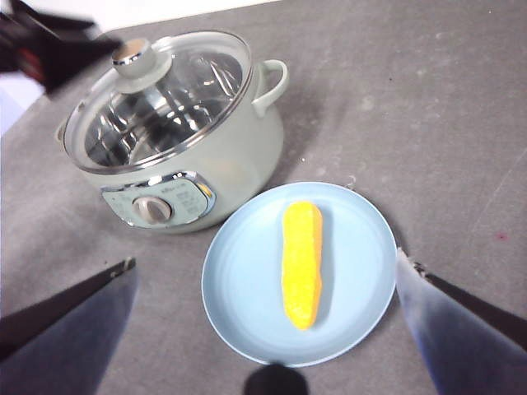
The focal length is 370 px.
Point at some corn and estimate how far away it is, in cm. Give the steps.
Position in the image: (302, 217)
Edge pixels: (301, 329), (302, 202)
Size in the image = √((302 − 301)² + (329 − 202)²) = 127 px
Actual size ≈ 12.8 cm
Distance = focal length × actual size / size in the image = 370 × 12.8 / 127 = 37.3 cm
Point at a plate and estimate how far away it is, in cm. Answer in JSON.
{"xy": [242, 267], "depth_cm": 41.2}
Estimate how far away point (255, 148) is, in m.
0.416
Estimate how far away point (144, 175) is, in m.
0.367
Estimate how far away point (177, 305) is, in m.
0.413
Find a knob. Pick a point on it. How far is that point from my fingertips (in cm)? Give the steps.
Where the fingertips would meet: pixel (269, 267), depth ≈ 13.4 cm
Knob: pixel (152, 209), depth ≈ 38.7 cm
Forward = object depth − fingertip depth = 38.7 − 13.4 = 25.3 cm
Right of the fingertips ≈ -12.2 cm
Down from the fingertips ≈ -1.2 cm
Total distance = √(forward² + right² + down²) = √(25.3² + (-12.2)² + (-1.2)²) = 28.1 cm
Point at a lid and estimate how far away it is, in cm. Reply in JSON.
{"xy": [167, 90], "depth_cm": 52.5}
